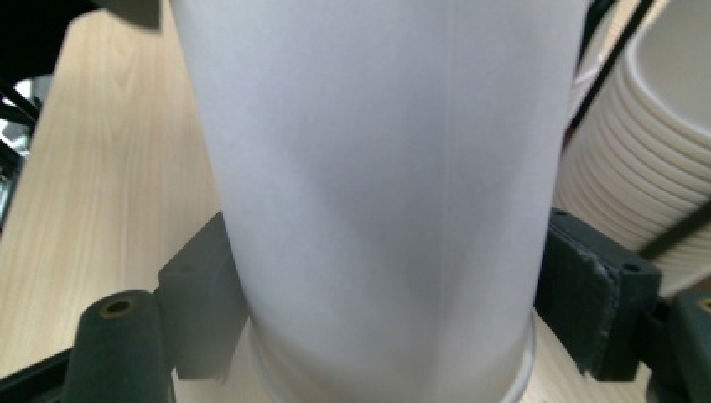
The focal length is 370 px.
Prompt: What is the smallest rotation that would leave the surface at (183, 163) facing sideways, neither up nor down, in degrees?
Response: 90

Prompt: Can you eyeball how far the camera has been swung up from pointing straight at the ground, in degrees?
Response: 35

